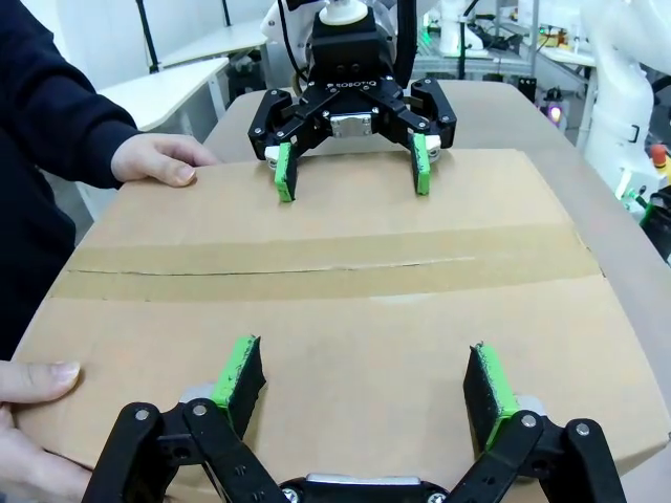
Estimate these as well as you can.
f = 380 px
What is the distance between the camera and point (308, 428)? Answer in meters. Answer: 0.138
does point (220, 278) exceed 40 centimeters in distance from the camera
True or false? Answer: False
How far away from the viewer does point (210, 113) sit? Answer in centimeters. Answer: 148.3
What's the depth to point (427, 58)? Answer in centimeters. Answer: 138.2
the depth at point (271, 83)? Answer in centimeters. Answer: 252.6
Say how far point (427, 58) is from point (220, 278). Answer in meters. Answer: 1.503
